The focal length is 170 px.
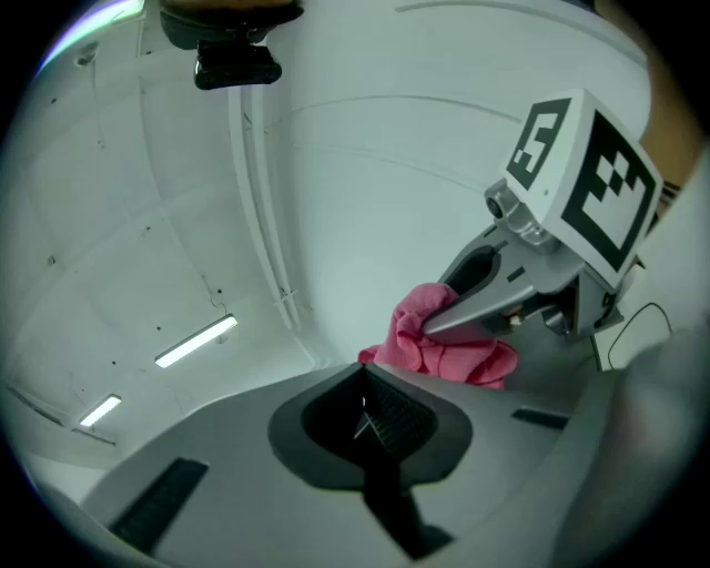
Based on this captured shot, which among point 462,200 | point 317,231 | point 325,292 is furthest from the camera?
point 325,292

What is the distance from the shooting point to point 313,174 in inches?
45.04

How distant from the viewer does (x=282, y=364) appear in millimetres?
2520

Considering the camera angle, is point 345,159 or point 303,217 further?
point 303,217

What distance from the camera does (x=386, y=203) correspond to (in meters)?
0.863

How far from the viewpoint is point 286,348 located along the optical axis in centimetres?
270.2

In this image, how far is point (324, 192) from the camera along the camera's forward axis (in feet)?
3.827

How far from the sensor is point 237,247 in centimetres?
180.1

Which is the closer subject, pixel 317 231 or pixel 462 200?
pixel 462 200

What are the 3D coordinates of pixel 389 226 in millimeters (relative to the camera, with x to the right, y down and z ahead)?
(188, -334, 933)

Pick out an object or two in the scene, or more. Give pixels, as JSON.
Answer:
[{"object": "cloth", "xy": [444, 350]}]

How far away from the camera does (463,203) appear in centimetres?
59.3

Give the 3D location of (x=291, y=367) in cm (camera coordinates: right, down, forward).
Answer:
(-110.0, 138.8, 250.3)

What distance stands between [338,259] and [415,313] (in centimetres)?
136.3

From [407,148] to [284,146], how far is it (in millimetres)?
1242

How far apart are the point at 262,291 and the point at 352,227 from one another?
1.982 m

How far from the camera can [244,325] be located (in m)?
2.406

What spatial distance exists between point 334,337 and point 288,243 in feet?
5.257
